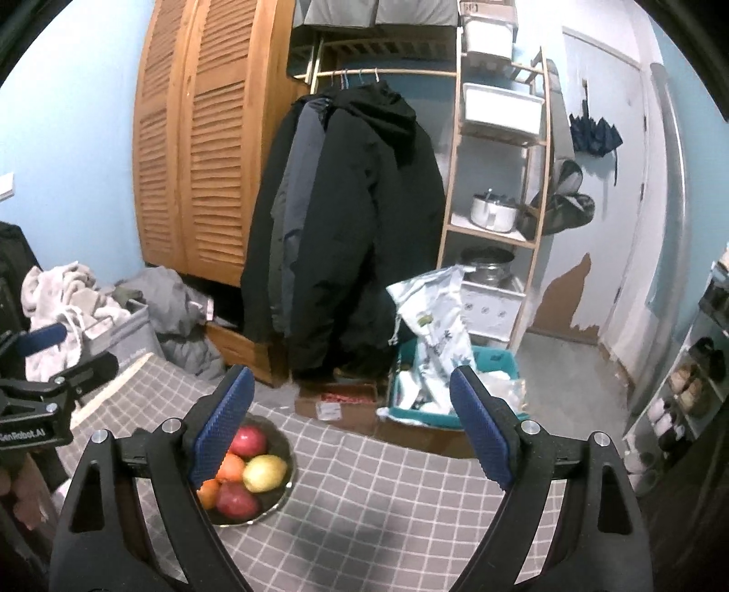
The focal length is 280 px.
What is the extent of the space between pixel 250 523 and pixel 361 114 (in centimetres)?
84.1

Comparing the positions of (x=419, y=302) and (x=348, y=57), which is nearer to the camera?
(x=419, y=302)

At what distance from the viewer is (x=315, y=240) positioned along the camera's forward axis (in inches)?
24.60

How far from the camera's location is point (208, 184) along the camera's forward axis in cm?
76.9

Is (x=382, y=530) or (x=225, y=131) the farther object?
(x=225, y=131)

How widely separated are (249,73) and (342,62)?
49.2 cm

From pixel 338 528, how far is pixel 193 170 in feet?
3.383

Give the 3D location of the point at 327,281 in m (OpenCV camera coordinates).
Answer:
(-0.057, -0.030, 0.633)

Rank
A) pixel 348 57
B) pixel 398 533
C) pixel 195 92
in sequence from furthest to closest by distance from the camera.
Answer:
pixel 348 57
pixel 195 92
pixel 398 533

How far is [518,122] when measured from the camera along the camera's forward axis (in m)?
0.535

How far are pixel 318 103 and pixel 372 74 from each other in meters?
0.254

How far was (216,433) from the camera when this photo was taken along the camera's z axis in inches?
2.89

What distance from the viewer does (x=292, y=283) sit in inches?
27.23

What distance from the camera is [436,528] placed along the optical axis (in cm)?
32.7

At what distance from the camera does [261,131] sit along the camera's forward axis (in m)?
0.639

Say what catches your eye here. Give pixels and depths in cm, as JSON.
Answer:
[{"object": "bowl", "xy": [285, 482], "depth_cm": 37.1}]

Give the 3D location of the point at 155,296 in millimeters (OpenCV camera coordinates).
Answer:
(-676, 5, 792)

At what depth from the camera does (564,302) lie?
138.4cm
